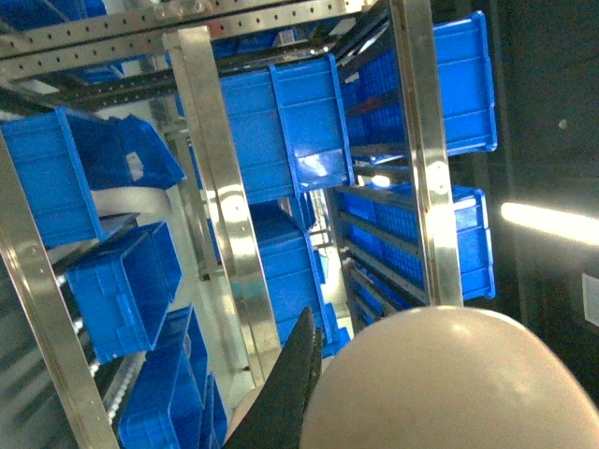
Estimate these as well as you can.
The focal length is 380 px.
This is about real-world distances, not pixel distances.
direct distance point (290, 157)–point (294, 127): 8.2 cm
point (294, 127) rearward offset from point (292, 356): 94.1 cm
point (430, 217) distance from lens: 106.9 cm
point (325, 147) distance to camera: 104.3 cm
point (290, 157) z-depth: 102.7 cm
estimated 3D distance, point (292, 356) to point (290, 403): 1.4 cm
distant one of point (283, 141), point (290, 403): point (283, 141)
